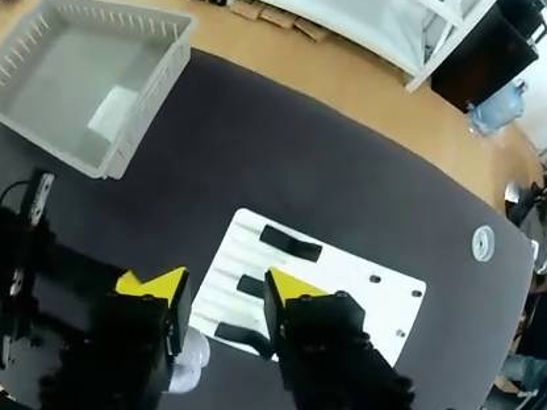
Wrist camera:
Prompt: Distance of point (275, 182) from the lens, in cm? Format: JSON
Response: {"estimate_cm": 35.1}

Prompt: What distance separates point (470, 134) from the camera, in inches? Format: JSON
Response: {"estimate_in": 54.5}

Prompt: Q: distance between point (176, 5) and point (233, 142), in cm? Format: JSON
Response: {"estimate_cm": 145.2}

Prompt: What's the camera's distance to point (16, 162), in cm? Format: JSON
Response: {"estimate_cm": 28.4}

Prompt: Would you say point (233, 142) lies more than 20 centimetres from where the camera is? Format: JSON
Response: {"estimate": true}

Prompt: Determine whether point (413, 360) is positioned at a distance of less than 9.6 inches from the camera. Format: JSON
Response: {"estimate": false}

